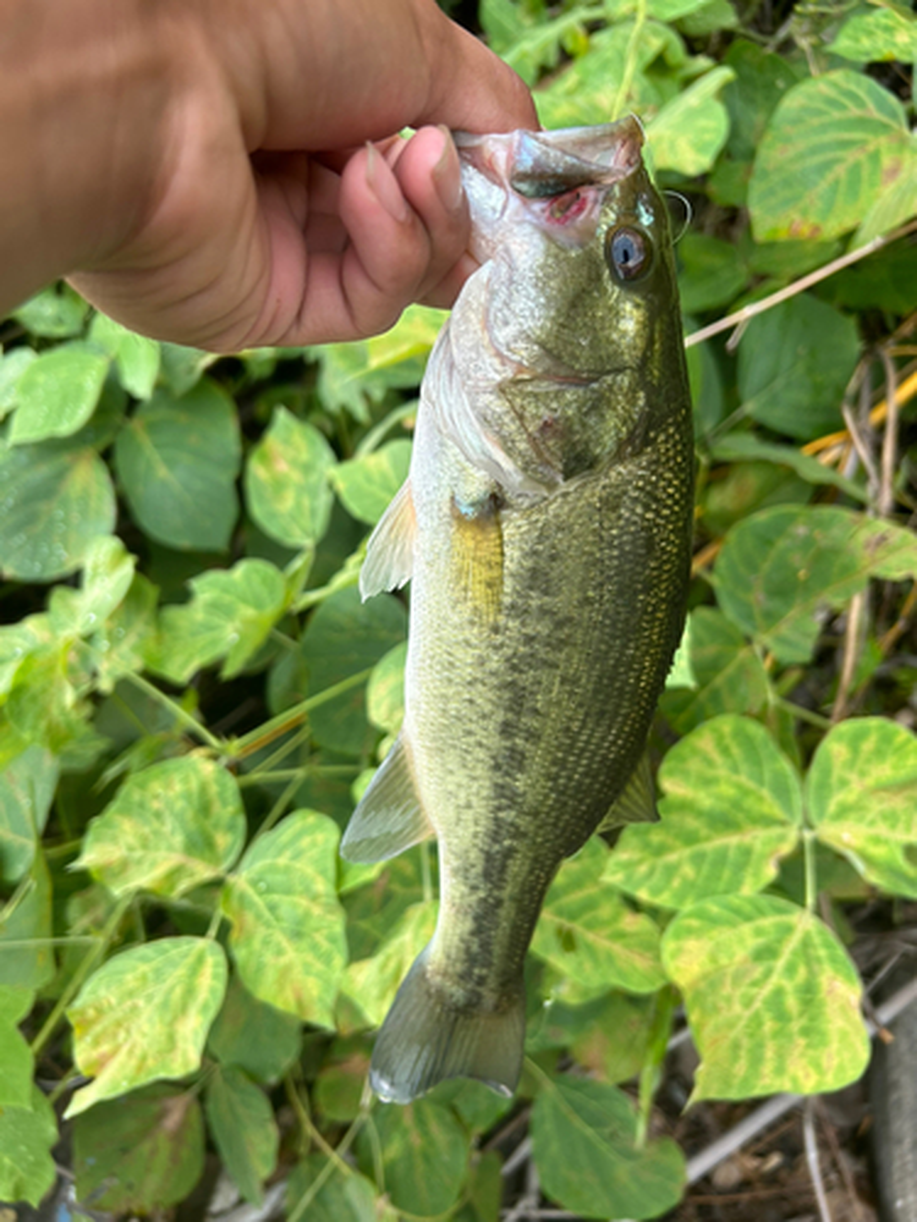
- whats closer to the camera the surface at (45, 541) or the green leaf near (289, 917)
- The green leaf near (289, 917).
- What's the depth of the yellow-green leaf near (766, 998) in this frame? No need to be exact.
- The yellow-green leaf near (766, 998) sits about 34 cm away.
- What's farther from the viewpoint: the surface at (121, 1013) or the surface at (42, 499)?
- It's the surface at (42, 499).
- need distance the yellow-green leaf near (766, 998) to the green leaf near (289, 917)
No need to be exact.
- Straight line: 16 cm.
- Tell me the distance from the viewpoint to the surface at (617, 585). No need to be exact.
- Estimated at 30 cm.
